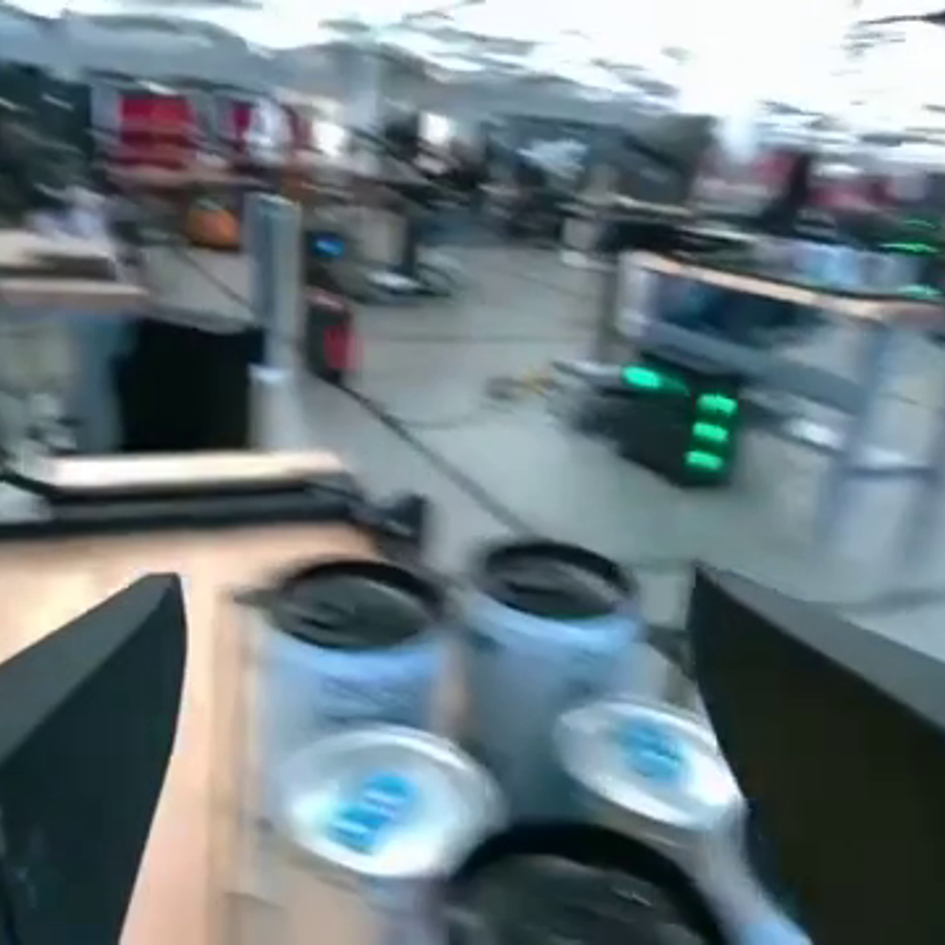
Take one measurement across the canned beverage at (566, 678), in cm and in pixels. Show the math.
Actual span ≈ 5.2 cm
Edges: (465, 678), (633, 678)
Span in pixels = 633 − 465 = 168 px
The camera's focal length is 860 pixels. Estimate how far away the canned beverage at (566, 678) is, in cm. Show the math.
Depth = focal length × actual span / span in pixels = 860 × 5.2 / 168 = 26.6 cm
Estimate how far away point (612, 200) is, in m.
4.186
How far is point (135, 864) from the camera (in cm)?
8.8
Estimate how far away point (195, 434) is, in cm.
297.8
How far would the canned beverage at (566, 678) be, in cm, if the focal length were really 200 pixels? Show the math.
Depth = focal length × actual span / span in pixels = 200 × 5.2 / 168 = 6.2 cm
